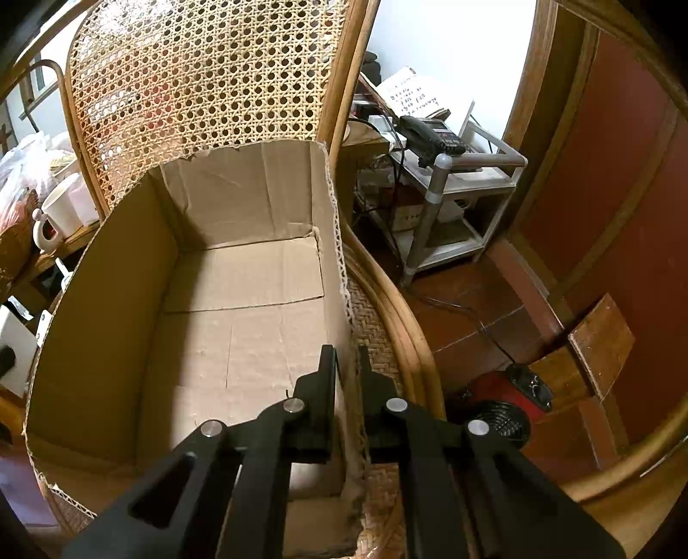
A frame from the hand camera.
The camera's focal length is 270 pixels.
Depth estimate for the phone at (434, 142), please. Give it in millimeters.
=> 468 mm
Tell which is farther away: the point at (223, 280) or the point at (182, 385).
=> the point at (223, 280)
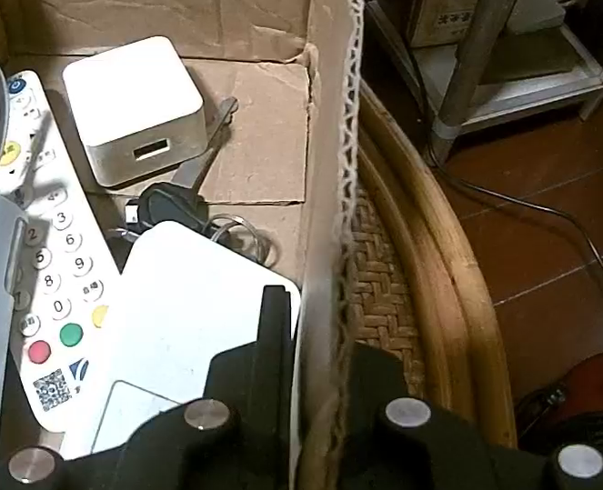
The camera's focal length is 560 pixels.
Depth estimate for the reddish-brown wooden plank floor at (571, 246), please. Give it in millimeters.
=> 738 mm
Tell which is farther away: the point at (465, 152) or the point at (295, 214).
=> the point at (465, 152)
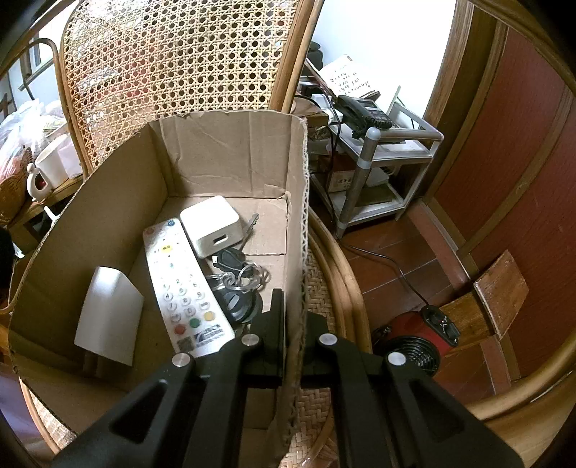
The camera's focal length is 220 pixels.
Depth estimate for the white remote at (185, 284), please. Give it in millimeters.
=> 159 mm
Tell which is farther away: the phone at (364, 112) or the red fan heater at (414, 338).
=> the phone
